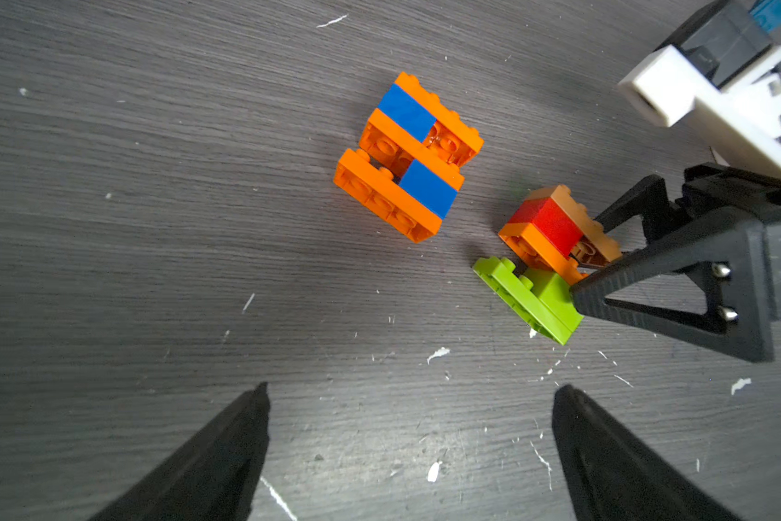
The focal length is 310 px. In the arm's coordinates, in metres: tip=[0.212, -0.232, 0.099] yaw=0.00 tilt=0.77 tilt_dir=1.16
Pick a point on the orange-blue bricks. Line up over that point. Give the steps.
Orange-blue bricks: pixel (405, 155)
Going straight down, the gripper lands at: (348, 365)
Gap right in the picture ≈ 0.023 m
Gap up in the picture ≈ 0.108 m
Picture right, in the arm's axes = (cos(yaw), sin(yaw)) = (cos(0.00), sin(0.00)) = (1.000, 0.000)
Picture up, in the arm's axes = (-sin(yaw), cos(yaw)) = (0.000, 1.000)
Move = gap right × picture right + gap up × picture up = 0.023 × (1.000, 0.000) + 0.108 × (0.000, 1.000) = (0.023, 0.108) m
Target = tip + move = (0.212, -0.232) + (0.023, 0.108) = (0.235, -0.124) m
Length of the move = √(0.023² + 0.108²) = 0.110 m
Lined up before moving (within 0.02 m)? 0.110 ≥ 0.02, so no
